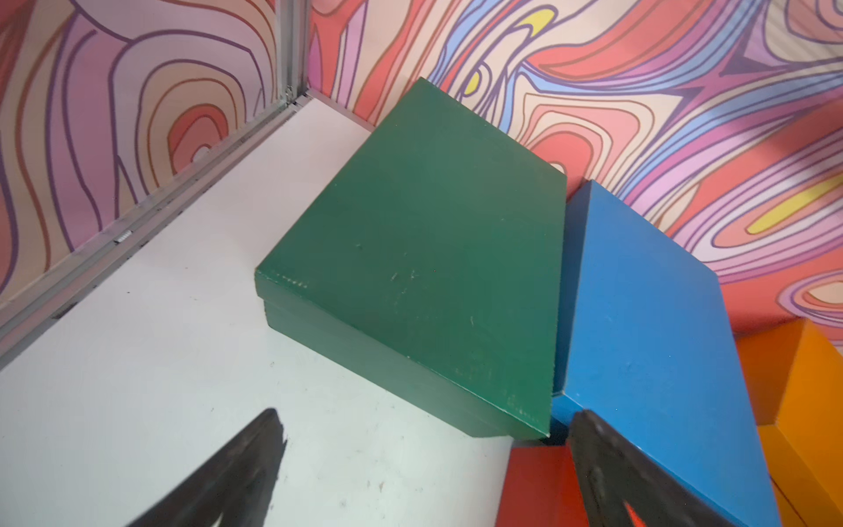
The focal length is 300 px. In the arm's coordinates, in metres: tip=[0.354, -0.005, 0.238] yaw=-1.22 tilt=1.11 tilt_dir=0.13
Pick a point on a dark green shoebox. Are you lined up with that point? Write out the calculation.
Dark green shoebox: at (408, 279)
Where the gripper would land if lowered straight down: (321, 455)
Error right in the picture ≈ 0.032 m
Error up in the picture ≈ 0.114 m
Picture right, in the arm's axes = (cos(yaw), sin(yaw)) = (cos(-1.22), sin(-1.22)) = (0.344, -0.939)
Picture up, in the arm's axes = (-sin(yaw), cos(yaw)) = (0.939, 0.344)
Move = error right × picture right + error up × picture up = 0.032 × (0.344, -0.939) + 0.114 × (0.939, 0.344) = (0.118, 0.009) m
Goal = tip + move = (0.354, -0.005) + (0.118, 0.009) = (0.472, 0.004) m
Distance to move = √(0.118² + 0.009²) = 0.118 m
Lined up (within 0.02 m)? 0.118 ≥ 0.02, so no
